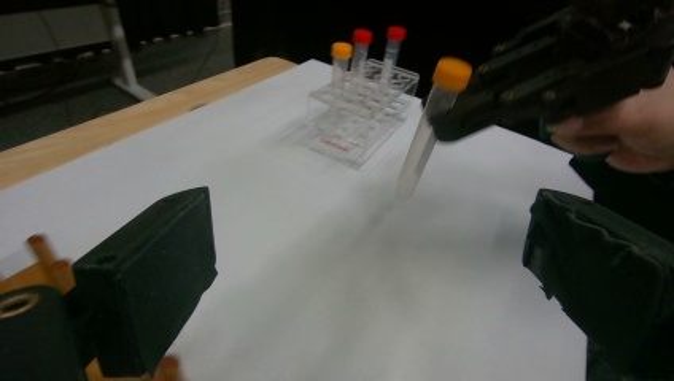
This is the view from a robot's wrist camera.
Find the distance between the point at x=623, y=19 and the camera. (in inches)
7.5 in.
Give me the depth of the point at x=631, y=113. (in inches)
8.2 in.
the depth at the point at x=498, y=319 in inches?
11.1 in.
